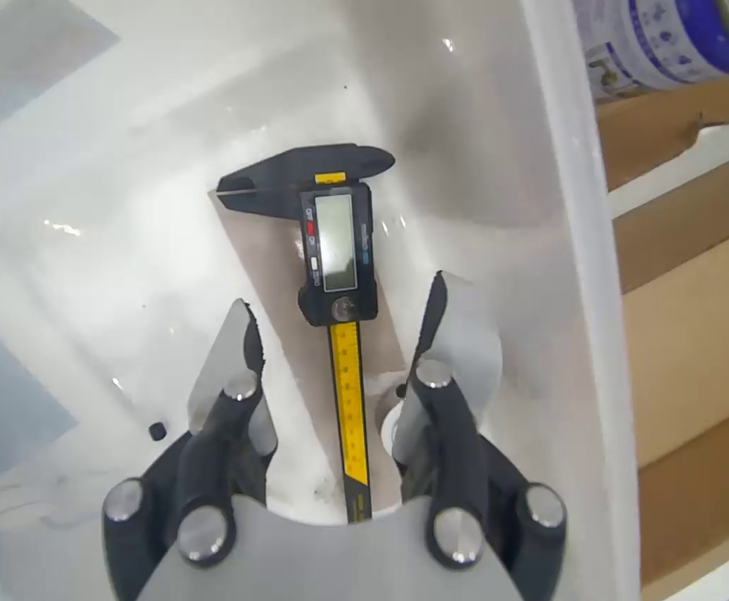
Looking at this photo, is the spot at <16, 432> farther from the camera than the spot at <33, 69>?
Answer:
yes
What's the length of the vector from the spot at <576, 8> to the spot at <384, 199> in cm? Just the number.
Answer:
8.7
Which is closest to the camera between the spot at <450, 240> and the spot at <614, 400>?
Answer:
spot at <614, 400>
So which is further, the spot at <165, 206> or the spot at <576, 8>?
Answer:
spot at <165, 206>
